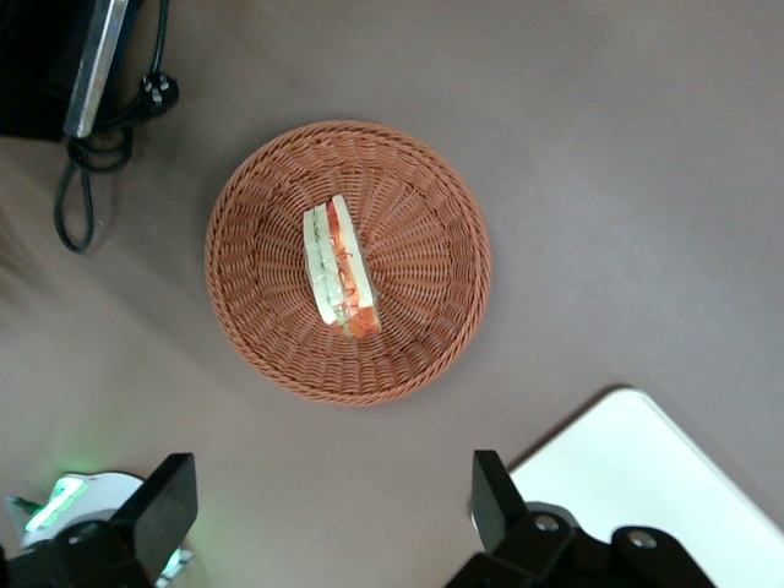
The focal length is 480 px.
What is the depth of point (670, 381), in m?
0.54
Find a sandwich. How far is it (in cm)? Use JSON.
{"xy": [342, 266], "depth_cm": 44.1}
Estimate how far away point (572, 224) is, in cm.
50.9
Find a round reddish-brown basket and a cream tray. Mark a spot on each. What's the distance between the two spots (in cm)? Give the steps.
Round reddish-brown basket: pixel (265, 337), depth ~ 52.8 cm
Cream tray: pixel (649, 479), depth ~ 57.2 cm
Gap in the image plane ~ 48.6 cm
Depth gap = 57.2 - 52.8 = 4.4 cm
Total distance = sqrt(gap in the image plane**2 + depth gap**2) = sqrt(48.6**2 + 4.4**2) = 48.8 cm
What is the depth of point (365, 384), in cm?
52.5
